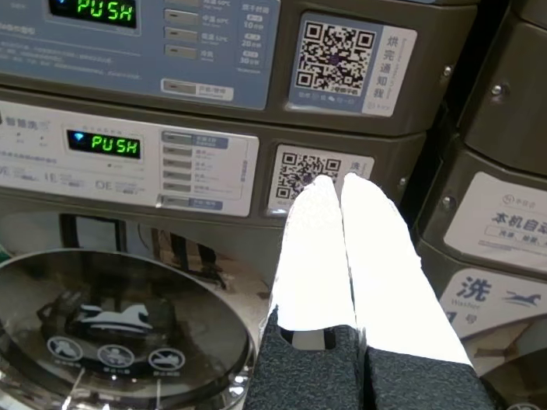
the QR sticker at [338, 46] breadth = 2.5 inches
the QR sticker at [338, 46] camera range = 17.2 inches
